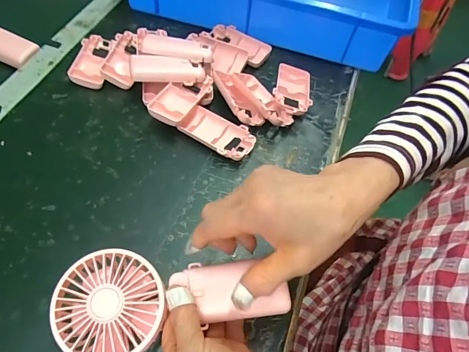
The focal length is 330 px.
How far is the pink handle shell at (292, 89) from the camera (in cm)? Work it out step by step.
Opposite edges: (293, 66), (293, 115)
Physical span ≈ 6.6 cm
Span in the image = 115 − 66 = 49 px
Distance = focal length × physical span / span in the image = 330 × 6.6 / 49 = 44.4 cm
